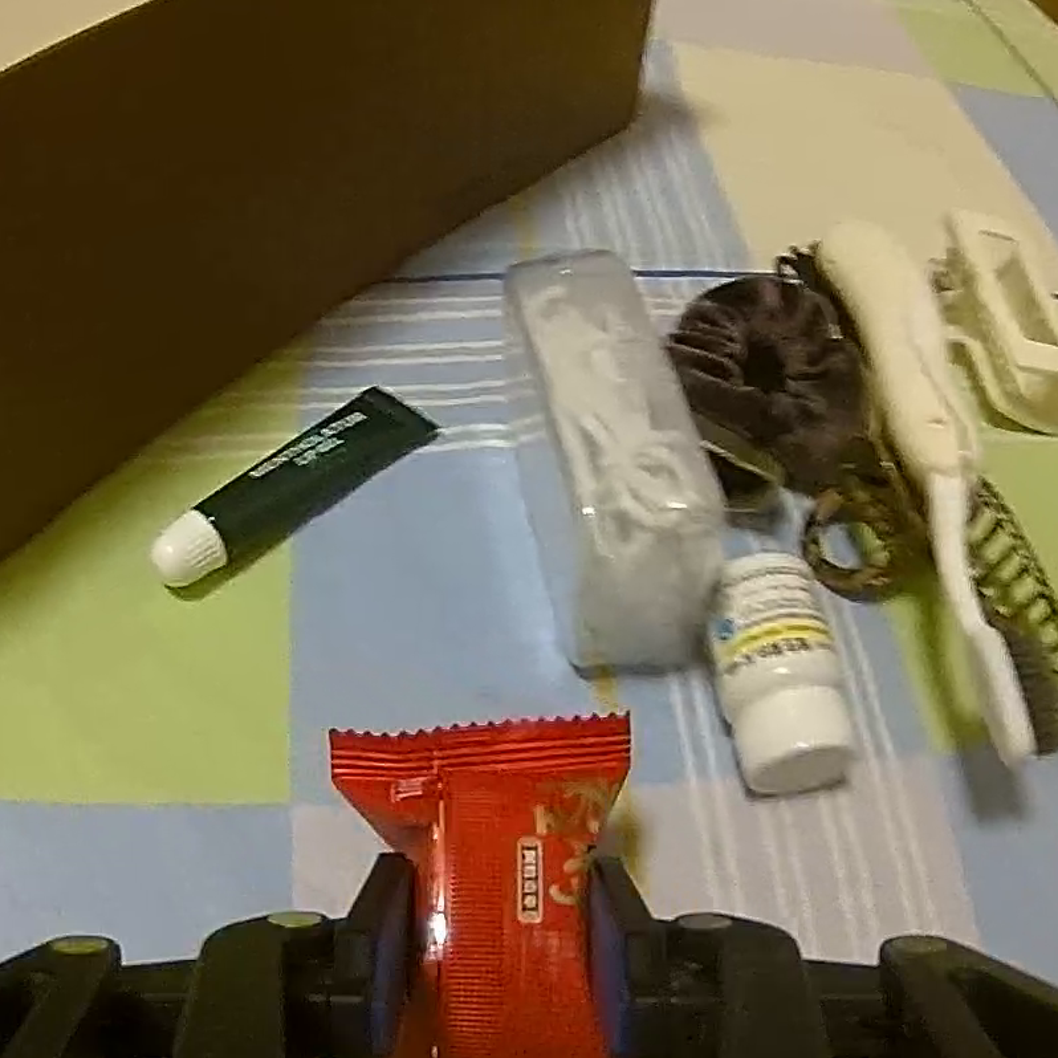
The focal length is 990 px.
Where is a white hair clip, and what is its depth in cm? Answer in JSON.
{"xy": [1012, 338], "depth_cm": 26.0}
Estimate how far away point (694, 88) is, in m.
0.371
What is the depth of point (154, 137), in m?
0.188
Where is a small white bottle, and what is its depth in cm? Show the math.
Location: (780, 670)
Endpoints: (711, 680), (837, 650)
Size in pixels = √((837 - 711)² + (680 - 650)²) = 130 px
Actual size ≈ 2.7 cm
Distance from the camera = focal length × actual size / size in pixels = 990 × 2.7 / 130 = 20.6 cm
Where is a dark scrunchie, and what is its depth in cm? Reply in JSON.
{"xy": [766, 371], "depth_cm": 24.1}
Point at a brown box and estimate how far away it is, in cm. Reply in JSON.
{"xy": [100, 153], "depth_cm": 17.9}
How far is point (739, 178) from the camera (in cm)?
33.5
